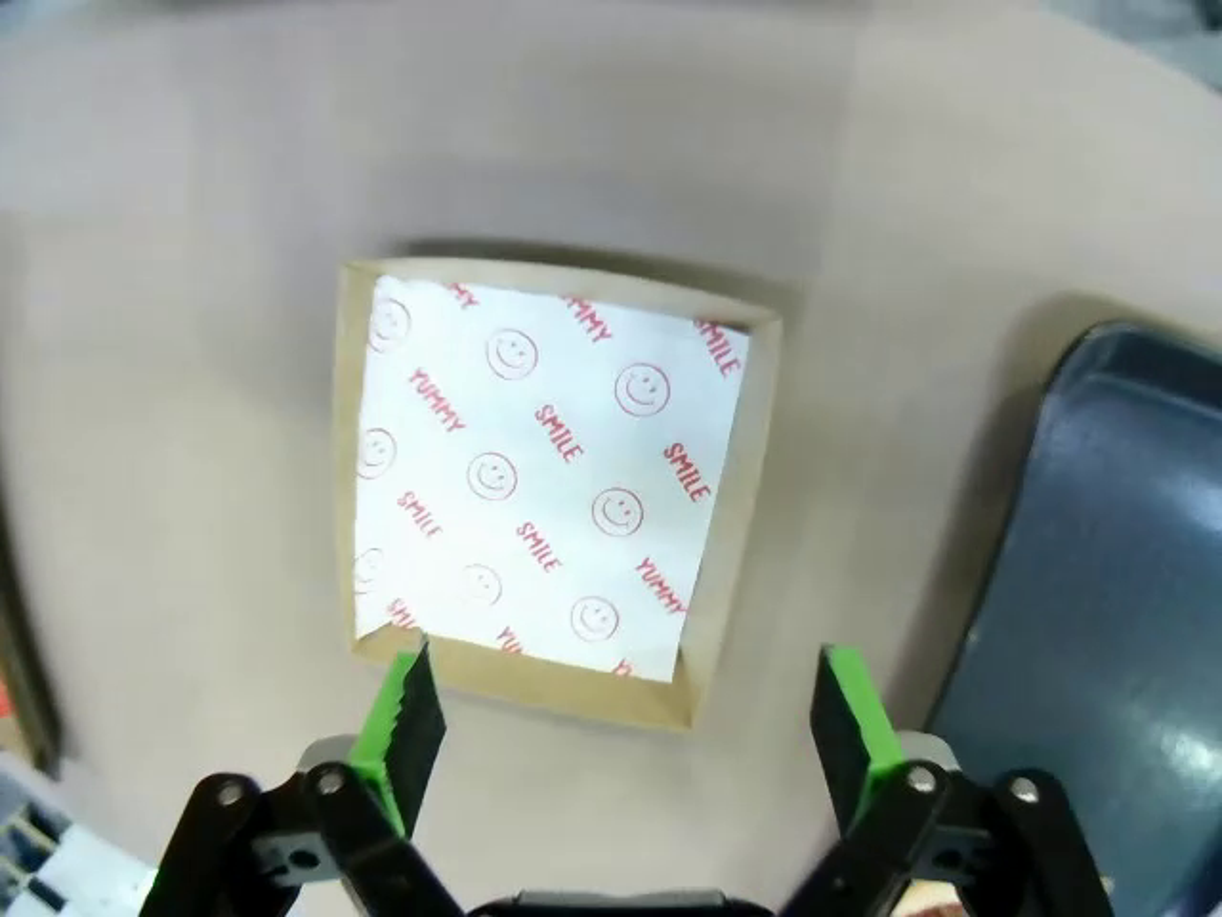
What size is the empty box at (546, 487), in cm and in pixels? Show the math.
Actual size ≈ 14.1 cm
Edges: (337, 454), (750, 519)
Apparent size = √((750 - 337)² + (519 - 454)²) = 418 px
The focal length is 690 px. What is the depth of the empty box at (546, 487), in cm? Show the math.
Depth = focal length · actual size / apparent size = 690 · 14.1 / 418 = 23.3 cm
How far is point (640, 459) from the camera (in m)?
0.227
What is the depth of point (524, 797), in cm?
28.5
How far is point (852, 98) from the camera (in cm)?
17.8
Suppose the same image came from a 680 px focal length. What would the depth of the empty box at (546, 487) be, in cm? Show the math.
Depth = focal length · actual size / apparent size = 680 · 14.1 / 418 = 22.9 cm
